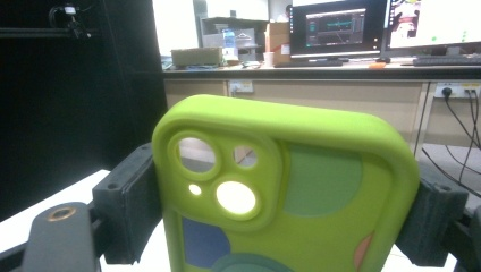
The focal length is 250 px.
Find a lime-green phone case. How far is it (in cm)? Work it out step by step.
Pixel: (301, 211)
Opposite edges: (159, 183), (418, 183)
Apparent size = 418 - 159 = 259 px
Real size ~ 7.7 cm
Depth = focal length * real size / apparent size = 250 * 7.7 / 259 = 7.4 cm
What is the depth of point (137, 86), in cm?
144.5
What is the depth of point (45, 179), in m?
1.137
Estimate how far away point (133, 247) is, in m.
0.071
